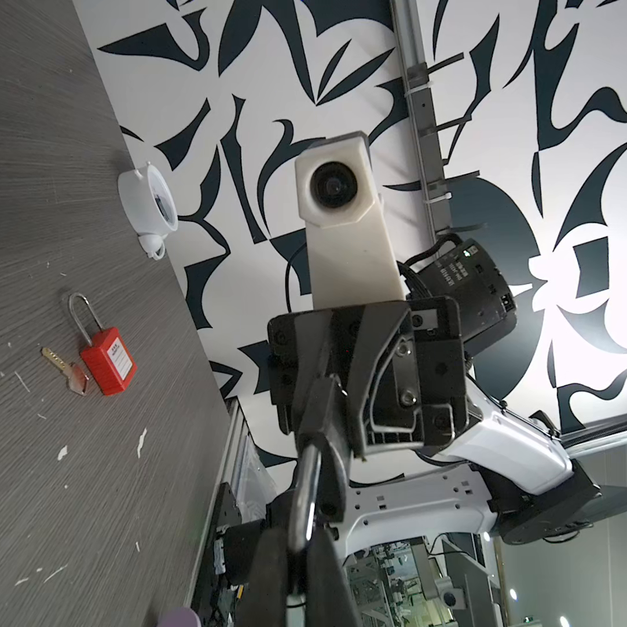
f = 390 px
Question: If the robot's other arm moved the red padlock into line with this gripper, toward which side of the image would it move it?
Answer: right

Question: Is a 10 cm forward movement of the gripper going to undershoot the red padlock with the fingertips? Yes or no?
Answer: yes

